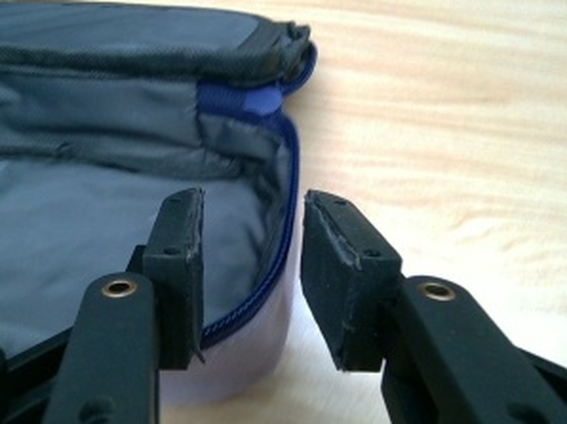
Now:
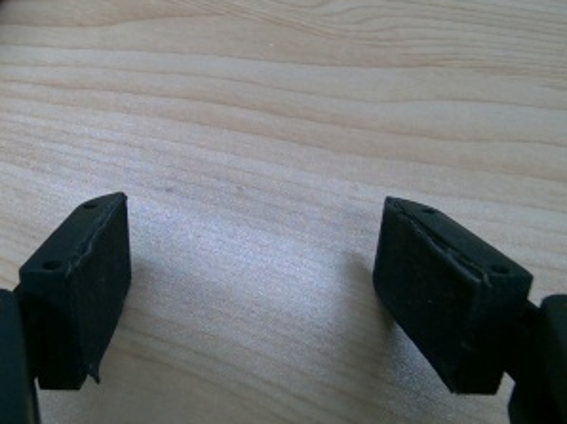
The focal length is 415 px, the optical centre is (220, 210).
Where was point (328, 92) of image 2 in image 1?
hidden
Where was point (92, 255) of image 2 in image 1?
on the gripper
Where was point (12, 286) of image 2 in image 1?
on the gripper
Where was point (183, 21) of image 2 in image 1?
hidden
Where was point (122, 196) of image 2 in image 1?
on the gripper
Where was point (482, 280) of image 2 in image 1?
on the gripper
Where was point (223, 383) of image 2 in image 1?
out of view
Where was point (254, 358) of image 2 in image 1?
out of view
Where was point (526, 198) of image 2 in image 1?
out of view
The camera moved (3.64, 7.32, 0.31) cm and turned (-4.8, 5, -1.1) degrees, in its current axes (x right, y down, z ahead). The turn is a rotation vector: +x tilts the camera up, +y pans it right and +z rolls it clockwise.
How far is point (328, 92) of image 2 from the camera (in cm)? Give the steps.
Match in image 1: hidden, so can't triangulate
Estimated depth ≈ 13.7 cm
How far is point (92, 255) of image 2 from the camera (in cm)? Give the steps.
Match in image 1: it moves with the camera, so can't triangulate
Estimated depth ≈ 6.5 cm
